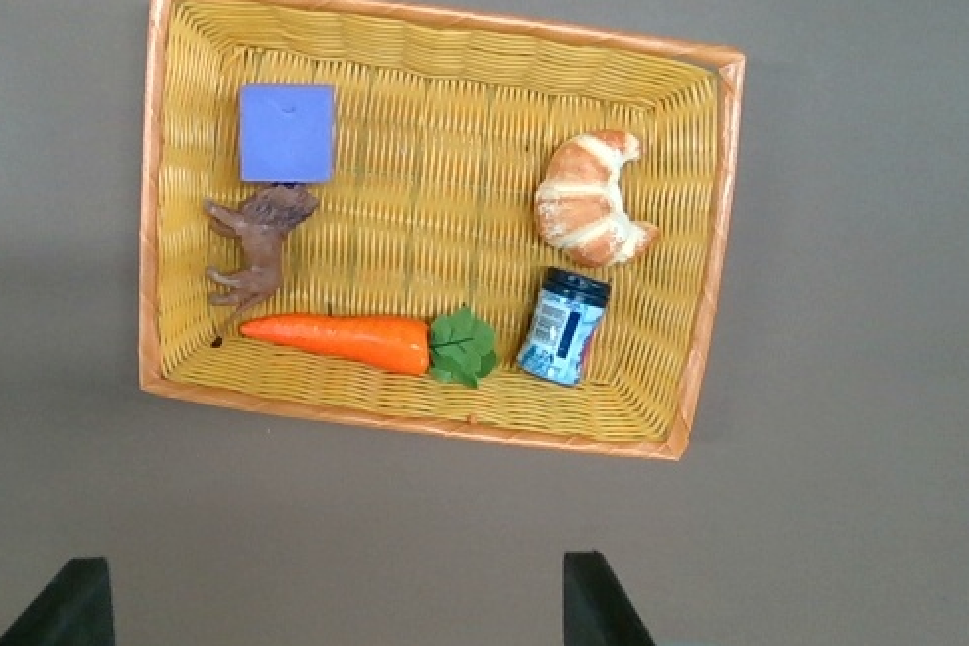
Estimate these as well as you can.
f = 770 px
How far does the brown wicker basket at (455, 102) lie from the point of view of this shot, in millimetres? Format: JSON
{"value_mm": 565}
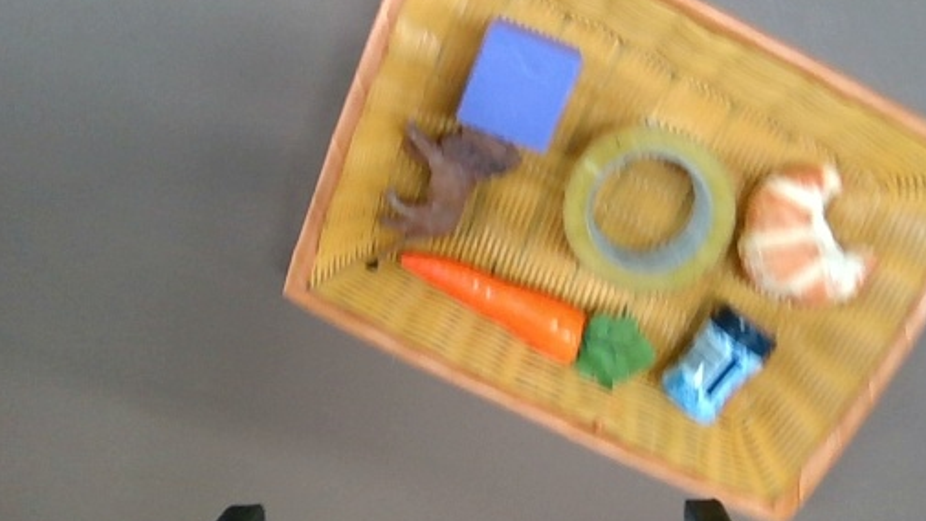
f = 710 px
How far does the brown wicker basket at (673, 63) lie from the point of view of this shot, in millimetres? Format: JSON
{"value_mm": 477}
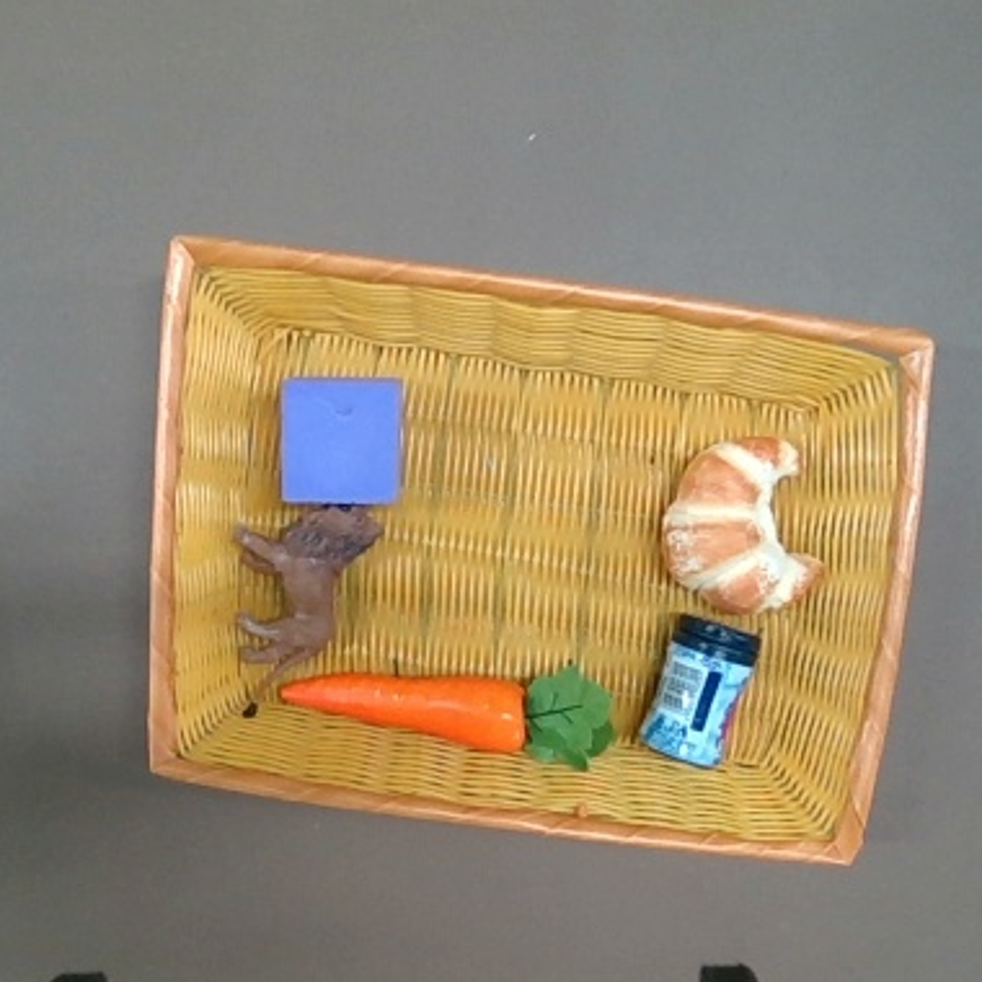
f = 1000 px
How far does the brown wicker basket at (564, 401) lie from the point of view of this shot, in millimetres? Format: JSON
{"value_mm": 569}
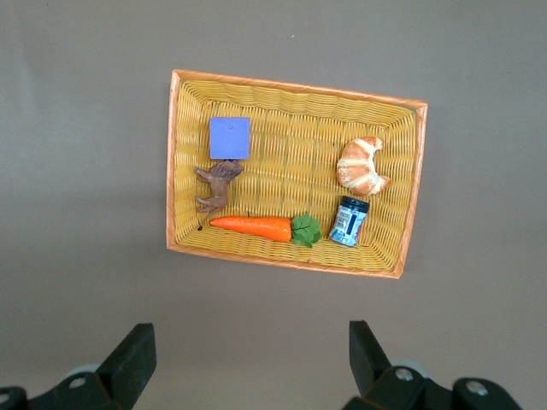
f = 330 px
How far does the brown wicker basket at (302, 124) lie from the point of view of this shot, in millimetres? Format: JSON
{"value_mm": 564}
